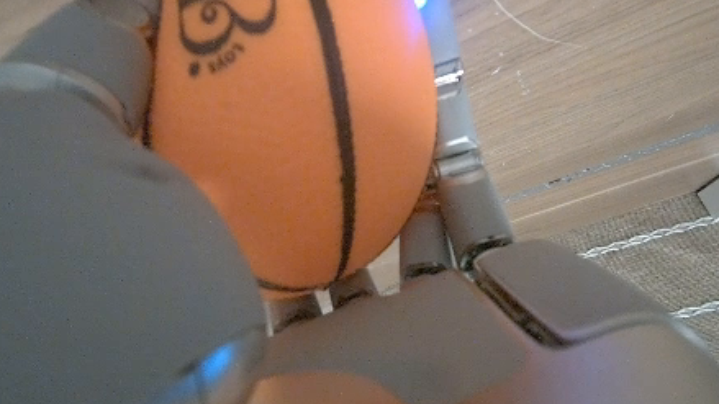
How far off is pixel (613, 17) from whoever took this picture?
15.6 cm

Find the difference in distance from the camera, pixel (542, 198) versus pixel (510, 5).
17.7 cm

What's the depth to pixel (585, 98)?
20.2 cm

What's the straight distance from pixel (706, 118) over to pixel (585, 98)?
11.6 cm

